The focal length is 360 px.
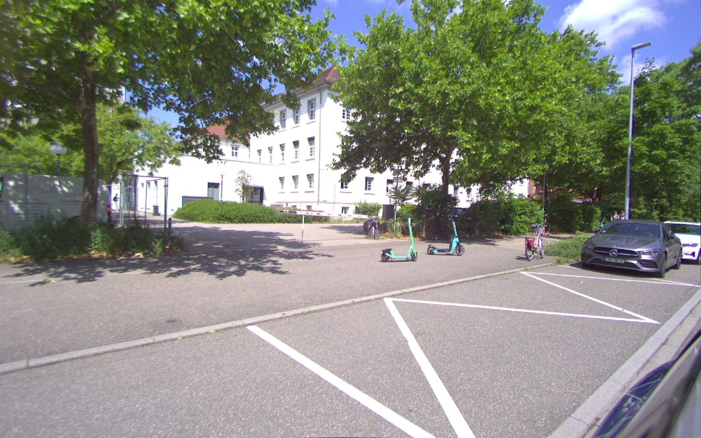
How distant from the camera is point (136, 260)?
789cm

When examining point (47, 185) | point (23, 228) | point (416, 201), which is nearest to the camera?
point (23, 228)

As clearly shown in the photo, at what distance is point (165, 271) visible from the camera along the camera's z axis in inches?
272

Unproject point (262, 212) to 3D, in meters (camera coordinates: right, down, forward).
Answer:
(-5.63, -0.16, 24.56)

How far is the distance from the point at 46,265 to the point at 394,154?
558 inches

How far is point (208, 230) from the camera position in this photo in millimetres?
16620

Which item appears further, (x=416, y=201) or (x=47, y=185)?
(x=416, y=201)

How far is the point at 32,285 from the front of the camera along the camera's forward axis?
212 inches

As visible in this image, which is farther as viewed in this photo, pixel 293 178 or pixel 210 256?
pixel 293 178

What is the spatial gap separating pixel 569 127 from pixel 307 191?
20490 millimetres

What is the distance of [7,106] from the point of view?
11317 millimetres

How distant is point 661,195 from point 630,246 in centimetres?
1163

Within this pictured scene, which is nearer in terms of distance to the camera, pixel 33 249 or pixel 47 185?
pixel 33 249

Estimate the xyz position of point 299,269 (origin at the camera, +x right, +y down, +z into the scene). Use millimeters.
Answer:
(-981, 1118, 7699)

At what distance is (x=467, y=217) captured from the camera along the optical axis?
1812 cm

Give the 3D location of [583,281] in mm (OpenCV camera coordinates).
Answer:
(5344, 1433, 8131)

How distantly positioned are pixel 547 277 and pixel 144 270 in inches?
340

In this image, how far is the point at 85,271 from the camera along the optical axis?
6595 mm

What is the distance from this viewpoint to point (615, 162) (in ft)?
61.0

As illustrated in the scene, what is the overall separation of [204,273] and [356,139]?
13.0m

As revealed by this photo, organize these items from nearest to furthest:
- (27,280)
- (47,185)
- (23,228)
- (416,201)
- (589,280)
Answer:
(27,280), (589,280), (23,228), (47,185), (416,201)

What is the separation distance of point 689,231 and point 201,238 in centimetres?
1719

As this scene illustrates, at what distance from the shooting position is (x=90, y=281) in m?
5.88
